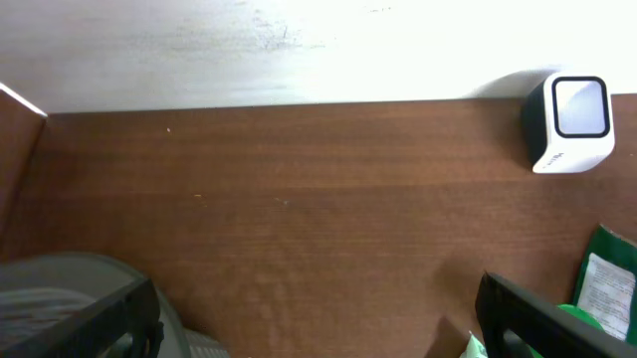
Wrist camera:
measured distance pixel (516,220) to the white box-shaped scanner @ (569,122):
15 cm
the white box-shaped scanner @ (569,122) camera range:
43 cm
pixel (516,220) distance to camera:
45 cm
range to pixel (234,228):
45 cm
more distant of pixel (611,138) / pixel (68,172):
Pixel (68,172)
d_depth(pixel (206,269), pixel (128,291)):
35 cm
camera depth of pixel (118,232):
45 cm
